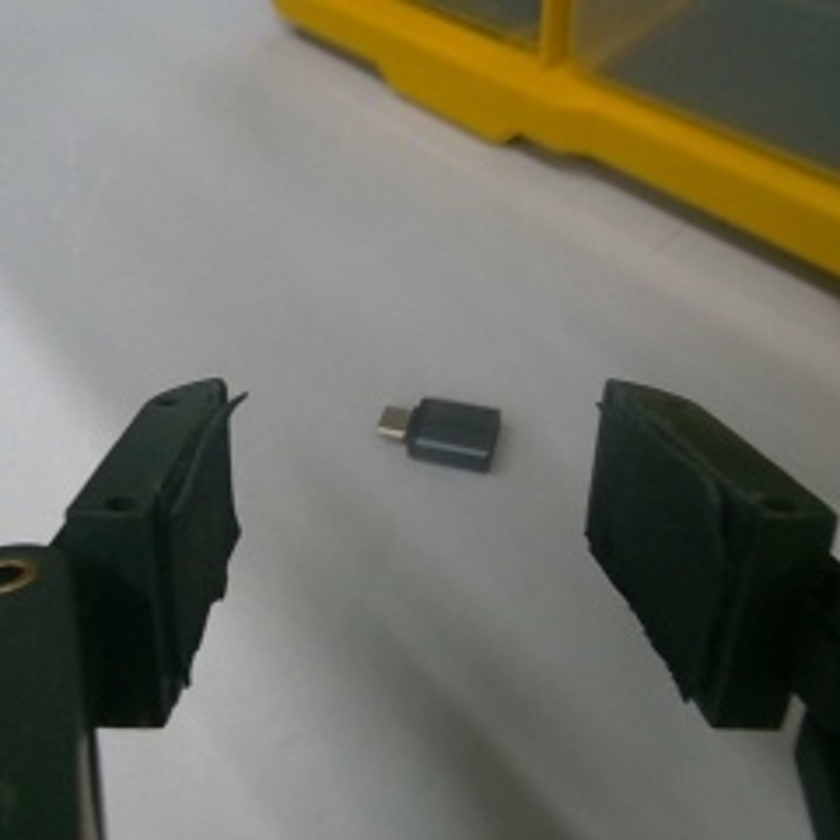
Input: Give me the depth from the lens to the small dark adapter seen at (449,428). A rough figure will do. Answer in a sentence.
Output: From where the picture was taken, the small dark adapter seen at (449,428) is about 7 in away.
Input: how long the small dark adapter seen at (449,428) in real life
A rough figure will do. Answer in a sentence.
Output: The object referred to as the small dark adapter seen at (449,428) is roughly 1 in long.
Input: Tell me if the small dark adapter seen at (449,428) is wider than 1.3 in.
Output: Nope
